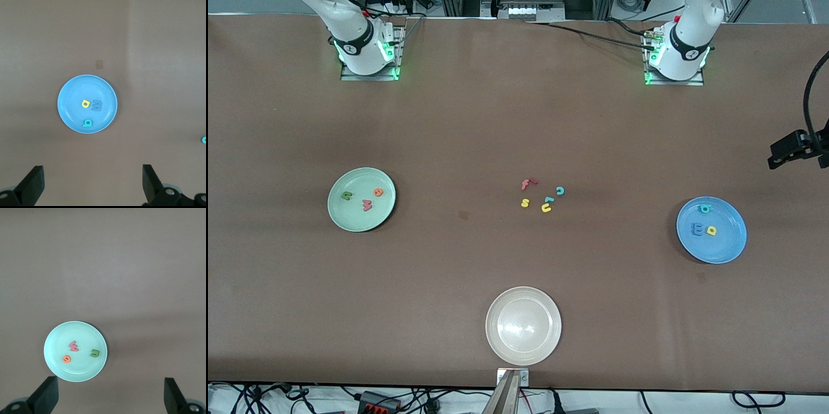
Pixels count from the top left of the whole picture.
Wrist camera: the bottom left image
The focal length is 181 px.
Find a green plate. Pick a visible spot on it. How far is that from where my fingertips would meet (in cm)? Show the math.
Where the fingertips would meet: at (113, 381), depth ≈ 16.4 cm
Green plate: at (85, 368), depth ≈ 59.1 cm
Forward = object depth - fingertip depth = 59.1 - 16.4 = 42.7 cm
Right of the fingertips ≈ -11.8 cm
Down from the fingertips ≈ 11.3 cm
Distance = √(forward² + right² + down²) = √(42.7² + (-11.8)² + 11.3²) = 45.7 cm
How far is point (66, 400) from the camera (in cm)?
60.9
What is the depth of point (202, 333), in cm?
59.0
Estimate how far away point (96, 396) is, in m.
0.61
